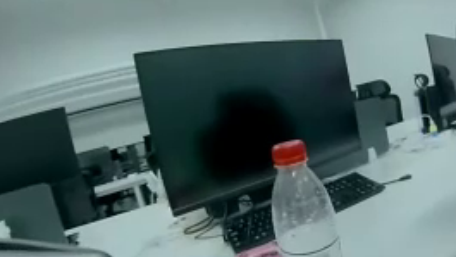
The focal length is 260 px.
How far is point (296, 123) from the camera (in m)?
0.687
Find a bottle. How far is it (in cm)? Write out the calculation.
Location: (307, 219)
Edges: (272, 223), (334, 214)
Size in pixels = √((334 - 272)² + (223 - 214)²) = 63 px
Actual size ≈ 5.9 cm
Distance from the camera = focal length × actual size / size in pixels = 260 × 5.9 / 63 = 24.3 cm
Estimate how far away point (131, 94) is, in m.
2.888
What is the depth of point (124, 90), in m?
2.848
